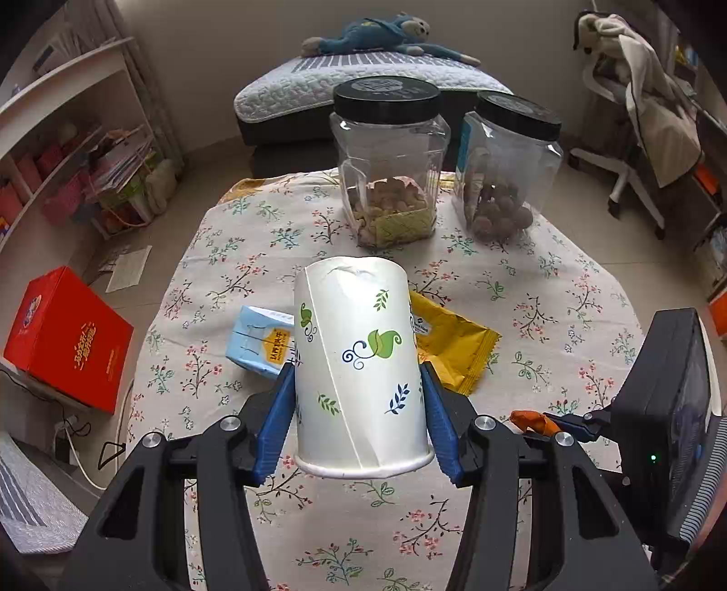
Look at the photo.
How far back from the point at [414, 132] is the point at [144, 147] along the optical axis, in cm? Reply in plain English. How much farther the point at [144, 147] is than the point at [414, 132] from the camera: 50.9 centimeters.
Camera distance of the point at [418, 242], in cm? Reply in plain English. In this image, the depth of the point at [418, 242] is roughly 30.1 centimeters.
Work out how far the point at [181, 240] is from the point at [411, 280]. I need it in cm. Reply in plain English. The distance of the point at [181, 240] from the point at [411, 280] is about 79.6 centimeters.
How far is the point at [533, 256] from where the picture was taken, in cm? Reply in plain English. Seen from the camera, the point at [533, 256] lies at a depth of 27.8 centimeters.
What depth would a depth sensor at the camera report for the point at [411, 280], in cm? Reply in plain English. From where the picture was taken, the point at [411, 280] is about 27.2 centimeters away.
Who's farther from the camera here, the point at [181, 240] or the point at [336, 385]? Reply in plain English. Of the point at [181, 240] and the point at [336, 385], the more distant from the viewpoint is the point at [181, 240].
Please compute the straight-line distance between the point at [533, 256] and the point at [144, 147]. I need it in cm. Reply in plain English. distance from the point at [533, 256] to the point at [144, 147] is roughly 119.8 centimeters
